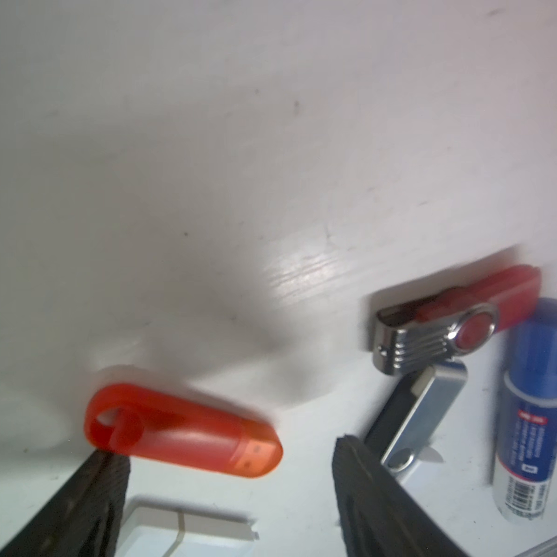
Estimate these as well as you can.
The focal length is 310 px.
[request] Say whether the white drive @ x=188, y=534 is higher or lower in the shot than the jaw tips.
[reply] lower
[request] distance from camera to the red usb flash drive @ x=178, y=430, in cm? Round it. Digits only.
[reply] 9
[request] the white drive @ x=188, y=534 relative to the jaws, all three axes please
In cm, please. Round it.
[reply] left: 2, down: 4, back: 0
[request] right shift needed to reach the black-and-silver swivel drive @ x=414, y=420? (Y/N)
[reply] Y
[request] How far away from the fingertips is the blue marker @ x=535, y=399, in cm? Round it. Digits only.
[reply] 11
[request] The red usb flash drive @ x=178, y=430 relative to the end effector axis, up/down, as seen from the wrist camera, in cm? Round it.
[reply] up: 1
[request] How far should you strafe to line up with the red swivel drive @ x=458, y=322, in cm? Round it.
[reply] right: 7
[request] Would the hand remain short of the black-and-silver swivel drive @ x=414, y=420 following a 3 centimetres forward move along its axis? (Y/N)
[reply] N
